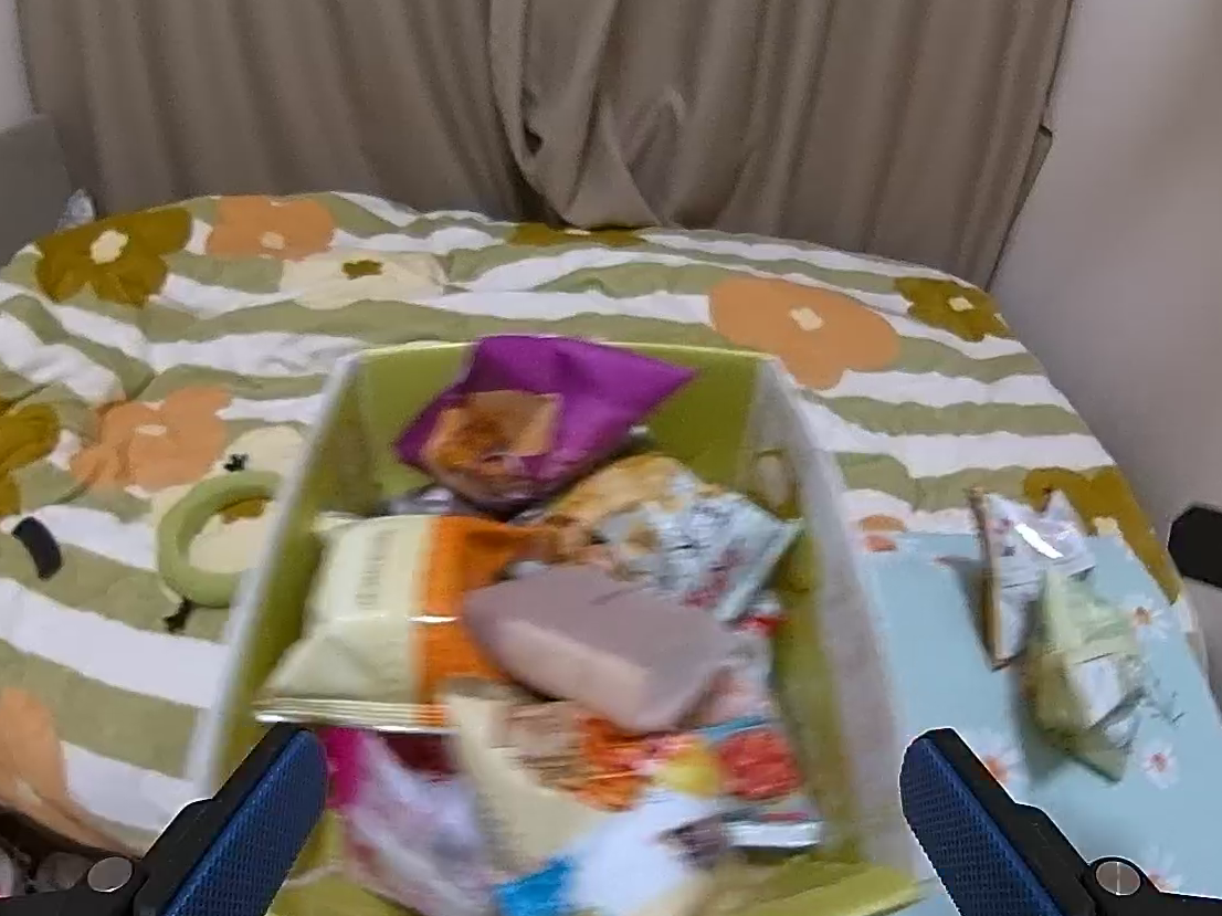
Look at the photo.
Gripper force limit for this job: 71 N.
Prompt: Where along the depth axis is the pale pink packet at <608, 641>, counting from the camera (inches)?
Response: 10.0 inches

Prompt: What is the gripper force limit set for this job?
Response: The gripper force limit is 71 N.

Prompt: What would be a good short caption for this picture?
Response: Bin of packets on a flowery bed

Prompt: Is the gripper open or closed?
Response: The gripper is open, with its two fingers spread wide apart.

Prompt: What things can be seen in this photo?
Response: There is a bin of colourful packets, a green ring, a small dark object, two packets on a light blue surface, a floral striped bedspread, and a curtain.

